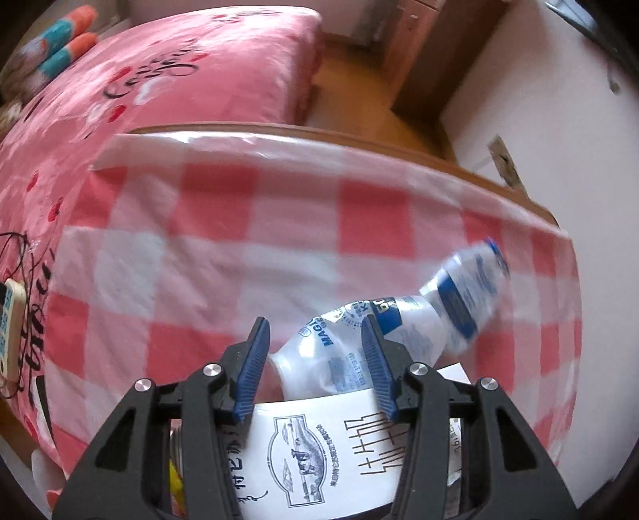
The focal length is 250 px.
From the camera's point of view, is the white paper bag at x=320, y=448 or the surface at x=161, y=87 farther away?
The farther one is the surface at x=161, y=87.
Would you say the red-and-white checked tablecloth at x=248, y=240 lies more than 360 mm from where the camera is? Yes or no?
no
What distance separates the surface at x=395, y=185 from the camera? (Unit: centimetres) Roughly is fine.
It's 17 cm away.
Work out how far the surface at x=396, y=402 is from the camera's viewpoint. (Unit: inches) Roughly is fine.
Maybe 3 in.
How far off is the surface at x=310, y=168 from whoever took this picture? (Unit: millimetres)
164 mm.
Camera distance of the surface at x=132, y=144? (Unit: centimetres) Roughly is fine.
About 14 cm from the camera.
